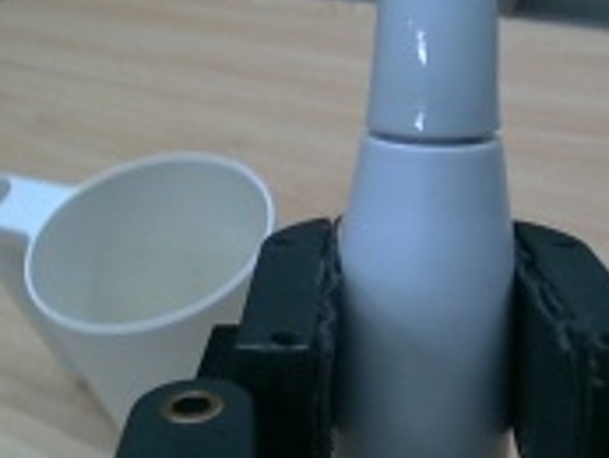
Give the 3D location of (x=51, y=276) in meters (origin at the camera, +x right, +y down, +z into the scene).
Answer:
(-0.075, 0.014, 0.234)

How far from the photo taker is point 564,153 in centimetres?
37.3

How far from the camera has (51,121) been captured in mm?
475

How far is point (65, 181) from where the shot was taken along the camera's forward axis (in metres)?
0.428

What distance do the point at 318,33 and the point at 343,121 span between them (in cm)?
10.5

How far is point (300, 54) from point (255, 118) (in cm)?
7.0

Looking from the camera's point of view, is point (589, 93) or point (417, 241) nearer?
point (417, 241)

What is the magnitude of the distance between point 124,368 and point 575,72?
316 mm

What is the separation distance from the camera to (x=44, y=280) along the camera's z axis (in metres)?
0.231

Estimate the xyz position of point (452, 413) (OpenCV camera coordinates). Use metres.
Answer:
(0.018, 0.022, 0.090)

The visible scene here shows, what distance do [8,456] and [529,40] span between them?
356 mm

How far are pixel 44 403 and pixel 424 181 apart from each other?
270mm

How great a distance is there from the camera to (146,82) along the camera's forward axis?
490 mm

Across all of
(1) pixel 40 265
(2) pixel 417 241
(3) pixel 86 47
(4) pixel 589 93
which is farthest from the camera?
(3) pixel 86 47

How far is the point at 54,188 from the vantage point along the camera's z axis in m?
0.257

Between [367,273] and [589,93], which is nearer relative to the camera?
[367,273]

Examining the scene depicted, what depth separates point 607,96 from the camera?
0.401 m

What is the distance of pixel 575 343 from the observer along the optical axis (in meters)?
0.075

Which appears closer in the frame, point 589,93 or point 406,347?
point 406,347

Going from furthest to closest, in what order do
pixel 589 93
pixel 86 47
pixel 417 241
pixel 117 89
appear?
pixel 86 47 → pixel 117 89 → pixel 589 93 → pixel 417 241

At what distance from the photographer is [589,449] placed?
7.3 cm

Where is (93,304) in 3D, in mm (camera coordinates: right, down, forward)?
(-67, 24, 248)

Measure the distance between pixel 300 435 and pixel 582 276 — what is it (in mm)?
37
